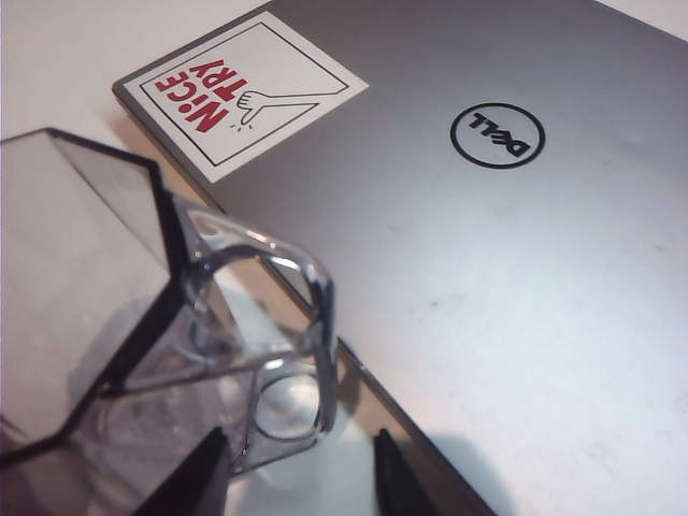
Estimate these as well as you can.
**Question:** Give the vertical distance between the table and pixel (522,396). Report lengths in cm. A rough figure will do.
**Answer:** 2

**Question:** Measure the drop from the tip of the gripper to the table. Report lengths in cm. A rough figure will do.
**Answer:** 8

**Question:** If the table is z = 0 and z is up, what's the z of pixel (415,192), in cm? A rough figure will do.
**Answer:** 2

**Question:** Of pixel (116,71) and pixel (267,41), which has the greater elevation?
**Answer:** pixel (267,41)

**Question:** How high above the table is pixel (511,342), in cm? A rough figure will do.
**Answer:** 2

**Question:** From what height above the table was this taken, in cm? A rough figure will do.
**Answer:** 18

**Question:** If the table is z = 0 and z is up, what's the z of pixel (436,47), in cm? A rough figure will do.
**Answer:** 2

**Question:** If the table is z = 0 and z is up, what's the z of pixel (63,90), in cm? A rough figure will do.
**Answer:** 0

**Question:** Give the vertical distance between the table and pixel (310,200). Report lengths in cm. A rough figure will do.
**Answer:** 2

